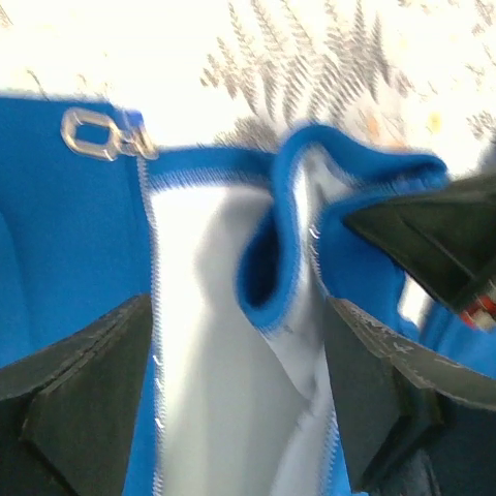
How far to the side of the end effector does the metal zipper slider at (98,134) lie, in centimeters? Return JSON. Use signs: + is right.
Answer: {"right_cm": -6.6}
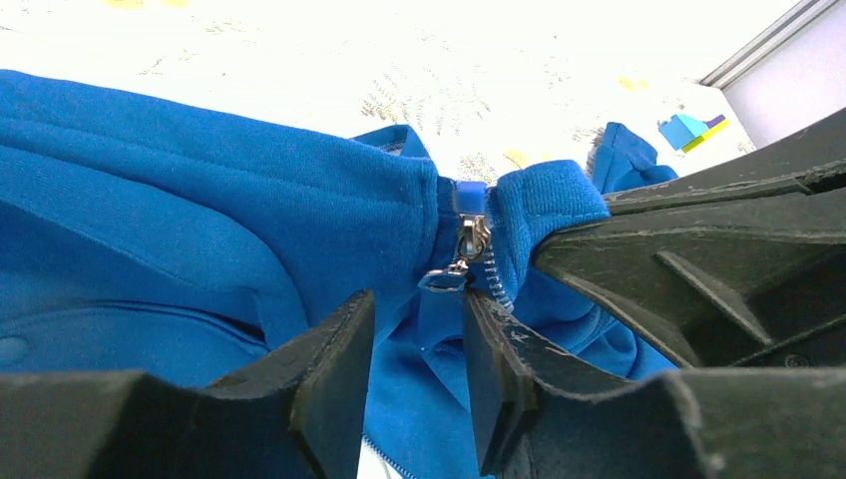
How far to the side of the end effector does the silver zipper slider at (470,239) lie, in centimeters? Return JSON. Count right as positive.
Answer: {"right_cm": 1.5}
